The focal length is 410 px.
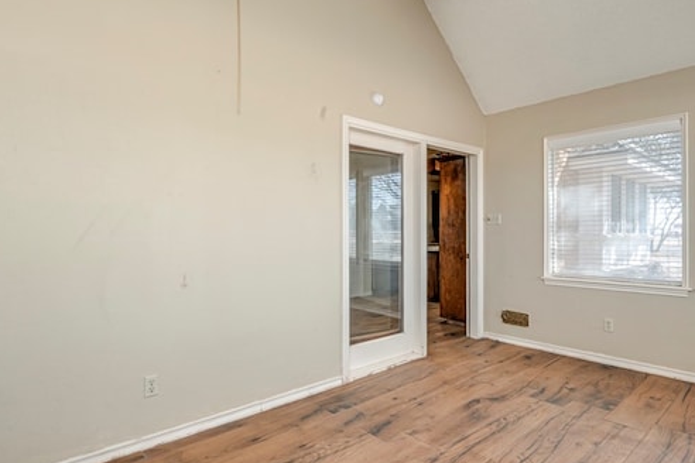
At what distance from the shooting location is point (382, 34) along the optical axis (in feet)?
11.9

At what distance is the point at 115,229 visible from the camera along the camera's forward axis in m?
2.30

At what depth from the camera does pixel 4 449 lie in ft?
6.66

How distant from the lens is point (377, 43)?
11.8 ft

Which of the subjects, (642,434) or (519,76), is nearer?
(642,434)

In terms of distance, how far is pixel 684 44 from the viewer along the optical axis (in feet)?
10.7

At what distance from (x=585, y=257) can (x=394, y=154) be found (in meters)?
2.16

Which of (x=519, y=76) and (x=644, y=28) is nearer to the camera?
(x=644, y=28)

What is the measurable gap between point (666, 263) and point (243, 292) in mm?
3554

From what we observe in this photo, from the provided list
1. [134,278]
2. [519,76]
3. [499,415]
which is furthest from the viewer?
[519,76]

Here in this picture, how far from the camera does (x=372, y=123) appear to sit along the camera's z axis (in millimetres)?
3538

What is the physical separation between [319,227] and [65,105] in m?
1.75

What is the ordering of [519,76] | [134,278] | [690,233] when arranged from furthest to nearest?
[519,76] → [690,233] → [134,278]

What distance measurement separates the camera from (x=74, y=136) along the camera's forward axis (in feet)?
7.12

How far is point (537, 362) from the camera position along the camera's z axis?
3.96 metres

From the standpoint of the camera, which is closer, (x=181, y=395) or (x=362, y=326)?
(x=181, y=395)

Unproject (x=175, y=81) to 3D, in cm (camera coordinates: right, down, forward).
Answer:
(-102, -90, 248)

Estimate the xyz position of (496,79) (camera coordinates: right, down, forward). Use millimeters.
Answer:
(1581, -1611, 4340)

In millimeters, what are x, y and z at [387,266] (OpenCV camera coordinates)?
(379, 321, 3879)

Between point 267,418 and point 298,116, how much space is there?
213 cm

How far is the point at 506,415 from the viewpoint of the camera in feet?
9.28

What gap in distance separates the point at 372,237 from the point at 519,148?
2071 mm

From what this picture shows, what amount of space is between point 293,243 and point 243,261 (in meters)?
0.41
